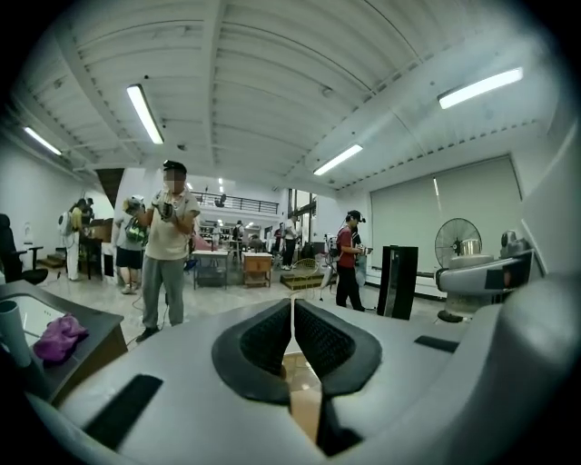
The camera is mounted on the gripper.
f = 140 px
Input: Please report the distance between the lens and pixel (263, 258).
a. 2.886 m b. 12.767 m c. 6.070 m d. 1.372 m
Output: a.
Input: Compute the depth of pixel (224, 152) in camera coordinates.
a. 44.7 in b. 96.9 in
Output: b.
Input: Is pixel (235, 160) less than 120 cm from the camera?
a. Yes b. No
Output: b.
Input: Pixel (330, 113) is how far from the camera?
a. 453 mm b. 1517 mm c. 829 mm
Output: b.
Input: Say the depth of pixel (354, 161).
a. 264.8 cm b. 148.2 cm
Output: a.
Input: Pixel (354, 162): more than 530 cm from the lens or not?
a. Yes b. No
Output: b.
